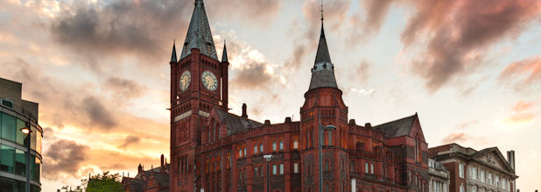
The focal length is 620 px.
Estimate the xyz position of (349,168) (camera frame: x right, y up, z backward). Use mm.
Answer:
(8899, -8139, -68503)

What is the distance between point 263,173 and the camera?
7126 cm

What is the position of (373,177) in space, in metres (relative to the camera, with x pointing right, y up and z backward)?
(12.04, -9.51, -71.32)

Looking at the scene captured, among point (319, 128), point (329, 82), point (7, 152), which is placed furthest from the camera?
point (329, 82)

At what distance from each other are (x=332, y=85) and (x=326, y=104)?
97.9 inches

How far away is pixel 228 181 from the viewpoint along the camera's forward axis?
7669 centimetres

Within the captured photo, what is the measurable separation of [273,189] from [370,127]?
1489 cm

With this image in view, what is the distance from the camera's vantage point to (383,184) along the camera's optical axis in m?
71.9

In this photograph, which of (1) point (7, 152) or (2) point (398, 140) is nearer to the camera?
(1) point (7, 152)

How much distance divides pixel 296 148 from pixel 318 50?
11.9 m

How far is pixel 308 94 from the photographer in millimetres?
69407

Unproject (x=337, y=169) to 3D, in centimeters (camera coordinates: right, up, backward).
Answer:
(718, -786, -6536)

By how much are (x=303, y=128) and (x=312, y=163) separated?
4.34 metres

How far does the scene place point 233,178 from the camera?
74440 mm

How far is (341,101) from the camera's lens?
69603 millimetres

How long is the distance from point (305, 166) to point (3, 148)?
30257 millimetres

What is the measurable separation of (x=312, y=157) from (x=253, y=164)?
359 inches

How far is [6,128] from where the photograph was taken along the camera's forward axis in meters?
57.7

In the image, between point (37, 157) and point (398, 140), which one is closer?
point (37, 157)

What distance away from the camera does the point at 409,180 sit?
76.4 metres

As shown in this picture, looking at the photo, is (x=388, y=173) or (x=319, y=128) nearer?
(x=319, y=128)

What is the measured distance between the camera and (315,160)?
66324mm

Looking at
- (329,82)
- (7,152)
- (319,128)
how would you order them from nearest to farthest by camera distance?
(319,128)
(7,152)
(329,82)
